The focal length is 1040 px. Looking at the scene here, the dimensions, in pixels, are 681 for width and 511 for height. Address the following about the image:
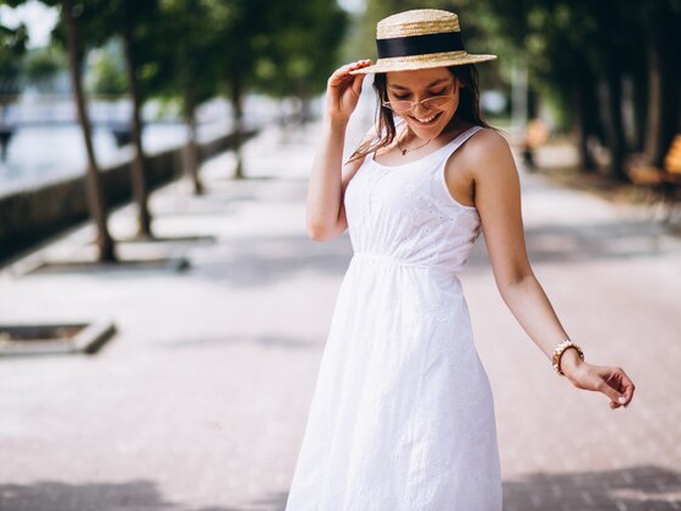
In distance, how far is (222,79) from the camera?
24600mm

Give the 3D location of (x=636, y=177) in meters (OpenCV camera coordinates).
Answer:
(4.44, -1.18, 15.53)

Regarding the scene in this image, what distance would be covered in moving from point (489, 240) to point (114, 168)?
18.3 meters

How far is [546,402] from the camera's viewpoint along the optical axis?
6368mm

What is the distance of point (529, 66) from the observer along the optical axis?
23787 mm

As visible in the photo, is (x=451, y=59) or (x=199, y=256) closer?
(x=451, y=59)

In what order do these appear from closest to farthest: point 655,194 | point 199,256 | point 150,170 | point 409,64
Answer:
point 409,64, point 199,256, point 655,194, point 150,170

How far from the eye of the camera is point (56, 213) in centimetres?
1589

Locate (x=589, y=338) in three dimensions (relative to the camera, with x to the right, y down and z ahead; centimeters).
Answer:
(193, 64, 800)

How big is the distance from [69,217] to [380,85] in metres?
14.4

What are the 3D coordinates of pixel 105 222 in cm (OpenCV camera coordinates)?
(-276, -39, 1218)

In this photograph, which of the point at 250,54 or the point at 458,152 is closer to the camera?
the point at 458,152

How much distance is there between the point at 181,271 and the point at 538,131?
17679 millimetres

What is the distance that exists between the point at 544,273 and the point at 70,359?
5.28m

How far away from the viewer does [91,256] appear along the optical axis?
12.7m

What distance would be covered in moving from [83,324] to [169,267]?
10.5 feet

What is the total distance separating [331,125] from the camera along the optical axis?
2840 mm

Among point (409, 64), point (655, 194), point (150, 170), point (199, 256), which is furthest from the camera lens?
point (150, 170)

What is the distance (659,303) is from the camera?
30.4 feet

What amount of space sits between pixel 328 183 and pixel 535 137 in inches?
979

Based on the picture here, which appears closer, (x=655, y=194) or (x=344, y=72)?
(x=344, y=72)

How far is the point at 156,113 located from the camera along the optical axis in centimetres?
2013

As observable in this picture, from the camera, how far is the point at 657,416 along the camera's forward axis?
6.02 metres
